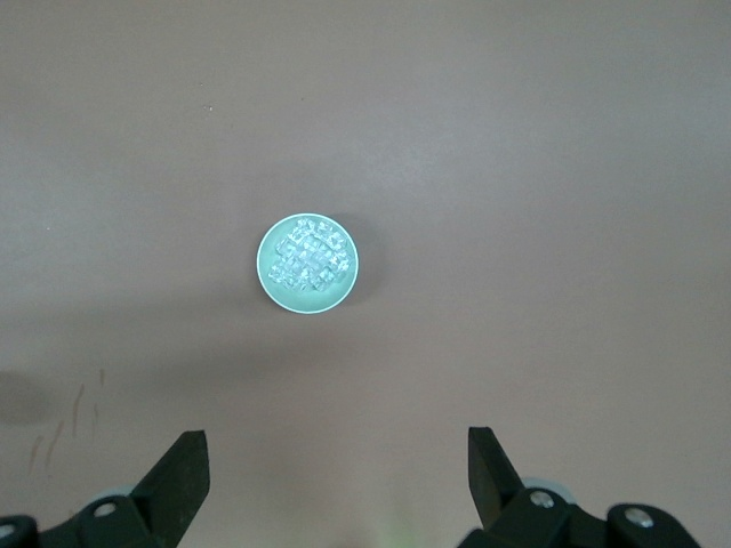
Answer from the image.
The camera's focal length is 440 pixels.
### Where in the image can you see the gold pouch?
The camera can't see the gold pouch from here.

### Along the viewing direction, how far away is the bowl?
About 60.7 centimetres.

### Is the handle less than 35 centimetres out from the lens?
I don't see a handle.

### Quick one: depth of the spot at [289, 305]?
Looks like 60.5 centimetres.

